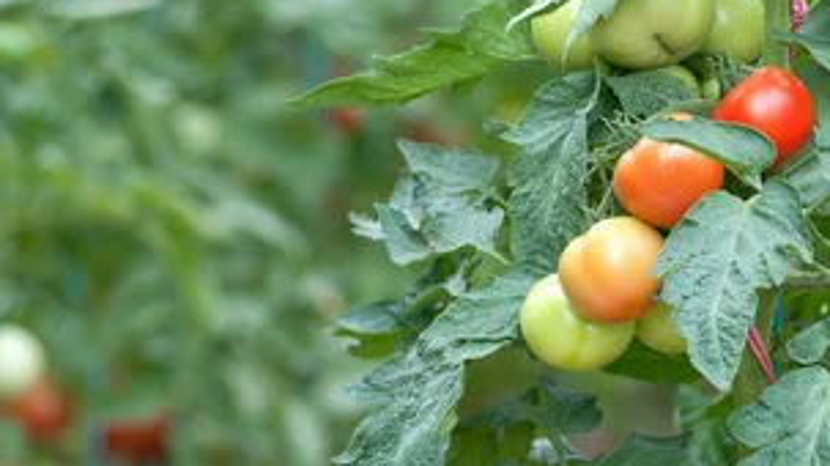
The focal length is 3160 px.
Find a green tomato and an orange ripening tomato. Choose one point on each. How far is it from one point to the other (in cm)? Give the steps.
Green tomato: pixel (568, 330), depth ≈ 157.7 cm
Orange ripening tomato: pixel (664, 179), depth ≈ 155.8 cm
Offset across the image ≈ 8.7 cm
Depth offset = 157.7 − 155.8 = 1.9 cm
Total distance = √(offset across the image² + depth offset²) = √(8.7² + 1.9²) = 8.9 cm
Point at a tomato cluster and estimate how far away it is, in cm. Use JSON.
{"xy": [653, 165], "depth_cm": 156.0}
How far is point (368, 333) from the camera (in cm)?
171.7
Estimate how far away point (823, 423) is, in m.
1.497
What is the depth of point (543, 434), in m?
1.719
